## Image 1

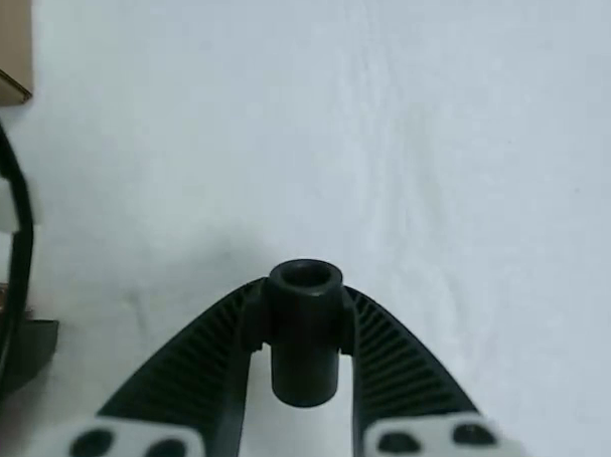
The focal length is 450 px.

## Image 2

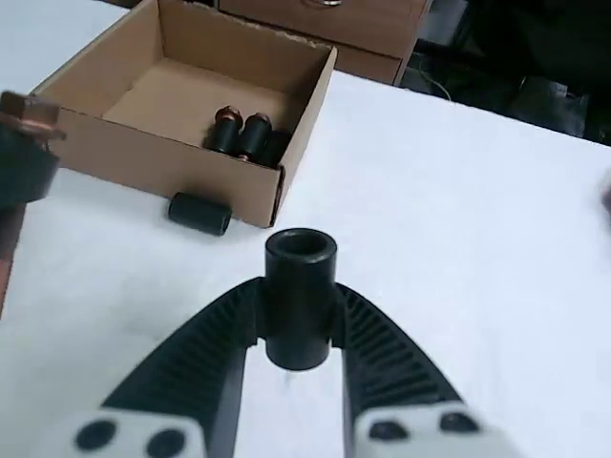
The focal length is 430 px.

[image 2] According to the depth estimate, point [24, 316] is 23.4 cm from the camera.
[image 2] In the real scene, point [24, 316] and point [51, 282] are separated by 2.4 cm, point to point.
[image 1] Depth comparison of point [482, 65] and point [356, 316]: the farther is point [482, 65].
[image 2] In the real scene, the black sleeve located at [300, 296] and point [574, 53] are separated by 174.5 cm, point to point.
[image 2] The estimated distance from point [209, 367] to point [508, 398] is 19.7 cm.
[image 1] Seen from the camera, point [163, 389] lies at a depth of 8.9 cm.
